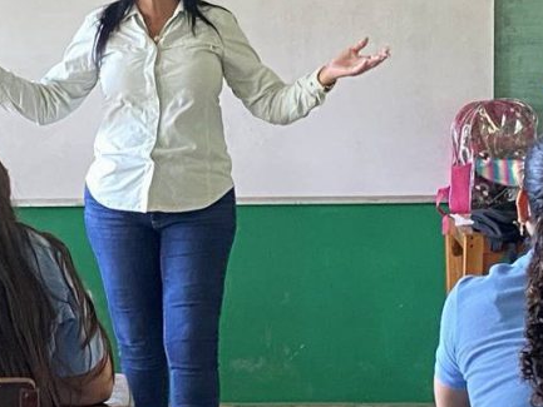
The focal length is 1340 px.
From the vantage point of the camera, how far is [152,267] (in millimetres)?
3446

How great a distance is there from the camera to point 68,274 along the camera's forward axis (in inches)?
92.2

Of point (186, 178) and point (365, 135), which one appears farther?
point (365, 135)

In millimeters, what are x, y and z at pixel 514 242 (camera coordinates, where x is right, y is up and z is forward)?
(723, -116, 3995)

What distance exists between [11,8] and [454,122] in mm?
1598

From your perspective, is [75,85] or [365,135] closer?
[75,85]

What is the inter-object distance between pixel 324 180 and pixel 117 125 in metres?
1.36

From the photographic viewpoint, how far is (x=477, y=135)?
4.52 meters

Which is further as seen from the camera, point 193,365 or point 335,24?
point 335,24

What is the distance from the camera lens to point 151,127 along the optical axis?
11.3 feet

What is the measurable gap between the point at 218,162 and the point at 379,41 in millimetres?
1371

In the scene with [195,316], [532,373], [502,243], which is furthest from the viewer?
[502,243]

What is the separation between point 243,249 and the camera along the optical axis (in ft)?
15.7

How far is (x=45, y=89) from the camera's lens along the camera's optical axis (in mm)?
3579

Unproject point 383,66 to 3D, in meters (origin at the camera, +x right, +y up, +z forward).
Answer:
(0.39, 0.48, 4.67)

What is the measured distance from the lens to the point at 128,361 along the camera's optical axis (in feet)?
11.3

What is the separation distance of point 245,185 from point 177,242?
1.36 meters

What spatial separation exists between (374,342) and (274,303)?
0.39 metres

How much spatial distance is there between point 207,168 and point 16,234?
48.6 inches

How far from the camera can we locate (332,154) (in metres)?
4.71

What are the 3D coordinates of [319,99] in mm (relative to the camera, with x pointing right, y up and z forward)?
(122, 266, 3426)

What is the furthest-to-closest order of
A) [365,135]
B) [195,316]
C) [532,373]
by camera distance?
[365,135]
[195,316]
[532,373]

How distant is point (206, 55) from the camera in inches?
137
